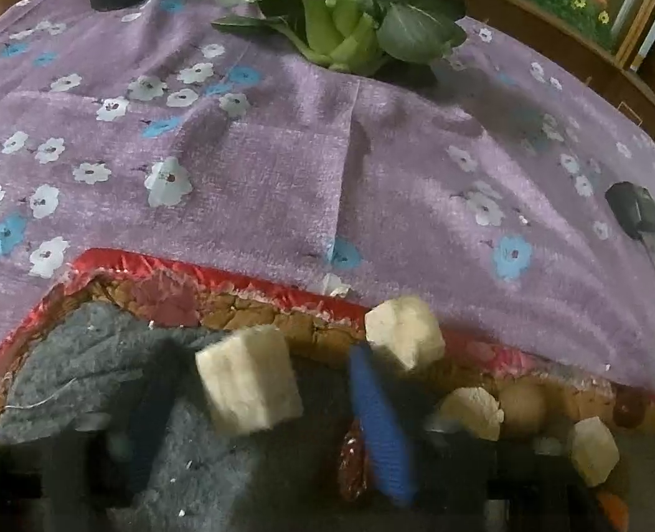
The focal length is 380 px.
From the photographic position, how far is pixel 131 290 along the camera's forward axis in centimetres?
12.3

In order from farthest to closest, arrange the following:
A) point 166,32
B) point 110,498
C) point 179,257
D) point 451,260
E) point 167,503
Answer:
point 166,32 → point 451,260 → point 179,257 → point 167,503 → point 110,498

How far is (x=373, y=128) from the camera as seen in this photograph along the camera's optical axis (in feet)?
0.70

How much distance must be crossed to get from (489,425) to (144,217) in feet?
0.52

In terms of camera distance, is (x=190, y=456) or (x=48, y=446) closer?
(x=48, y=446)

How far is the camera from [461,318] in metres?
0.16

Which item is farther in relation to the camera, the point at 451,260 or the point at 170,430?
the point at 451,260

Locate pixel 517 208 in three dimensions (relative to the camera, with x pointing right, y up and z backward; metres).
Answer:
(0.109, 0.031, -0.198)

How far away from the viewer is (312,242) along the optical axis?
6.37 inches

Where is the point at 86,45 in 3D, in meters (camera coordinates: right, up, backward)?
(-0.177, 0.171, -0.215)

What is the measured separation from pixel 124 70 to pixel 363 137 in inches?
6.37

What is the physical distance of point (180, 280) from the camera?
0.13 m

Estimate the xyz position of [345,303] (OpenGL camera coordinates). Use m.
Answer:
(0.007, -0.014, -0.140)

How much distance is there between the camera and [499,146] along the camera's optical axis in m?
0.23

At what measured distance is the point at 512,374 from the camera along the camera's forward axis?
0.461 feet

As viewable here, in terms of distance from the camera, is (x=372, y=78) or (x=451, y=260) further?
(x=372, y=78)

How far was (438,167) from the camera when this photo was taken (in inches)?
8.26

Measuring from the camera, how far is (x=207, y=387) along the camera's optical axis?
10.1cm

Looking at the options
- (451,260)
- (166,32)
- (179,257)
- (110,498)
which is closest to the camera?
(110,498)

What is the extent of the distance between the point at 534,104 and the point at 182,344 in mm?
371

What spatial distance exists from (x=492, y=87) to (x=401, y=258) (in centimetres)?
24.4

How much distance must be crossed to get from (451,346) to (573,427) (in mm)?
74

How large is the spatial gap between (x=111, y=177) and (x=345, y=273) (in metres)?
0.12
